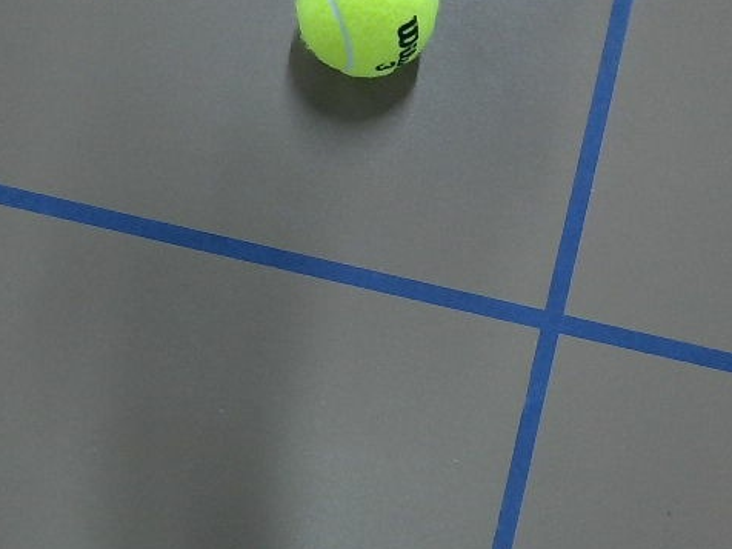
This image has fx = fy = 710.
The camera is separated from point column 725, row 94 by 39 cm.
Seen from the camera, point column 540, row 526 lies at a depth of 37 cm.
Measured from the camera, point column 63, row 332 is 36 cm away.
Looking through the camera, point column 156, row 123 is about 37 cm away.
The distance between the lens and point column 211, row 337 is 37 cm.
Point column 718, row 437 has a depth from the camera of 38 cm.
